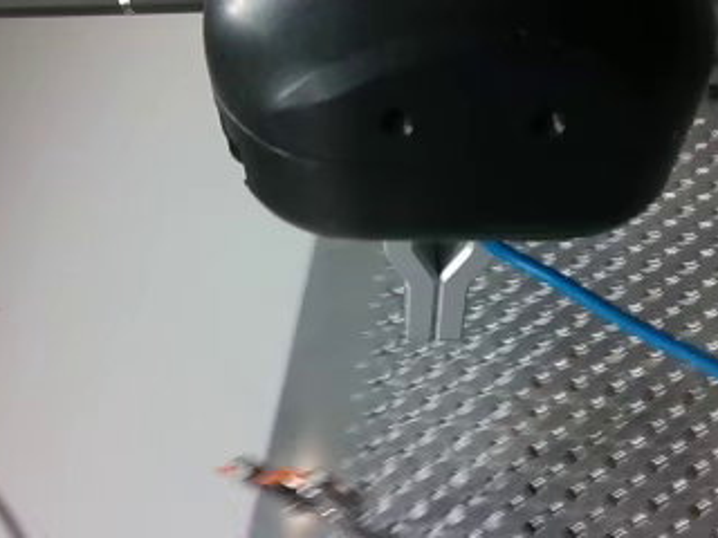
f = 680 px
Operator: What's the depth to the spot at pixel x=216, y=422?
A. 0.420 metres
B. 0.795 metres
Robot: A
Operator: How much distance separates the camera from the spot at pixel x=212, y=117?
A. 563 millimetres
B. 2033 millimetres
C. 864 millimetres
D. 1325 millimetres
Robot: A
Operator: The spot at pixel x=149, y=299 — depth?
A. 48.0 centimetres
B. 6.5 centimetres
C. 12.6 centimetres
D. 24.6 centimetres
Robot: A
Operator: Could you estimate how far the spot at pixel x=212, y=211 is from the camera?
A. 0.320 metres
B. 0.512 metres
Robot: B
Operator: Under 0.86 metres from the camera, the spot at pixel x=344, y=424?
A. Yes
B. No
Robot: A
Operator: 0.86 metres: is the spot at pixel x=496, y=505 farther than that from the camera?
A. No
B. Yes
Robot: A
